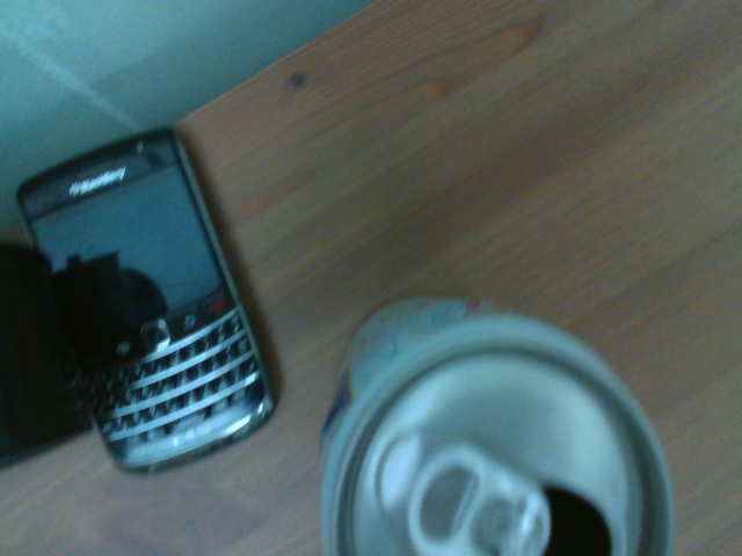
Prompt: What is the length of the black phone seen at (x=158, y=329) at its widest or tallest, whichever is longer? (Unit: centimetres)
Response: 10.8 cm

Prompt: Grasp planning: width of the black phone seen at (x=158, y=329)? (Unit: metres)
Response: 0.057 m

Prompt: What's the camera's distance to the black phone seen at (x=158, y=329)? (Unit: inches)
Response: 9.4 in

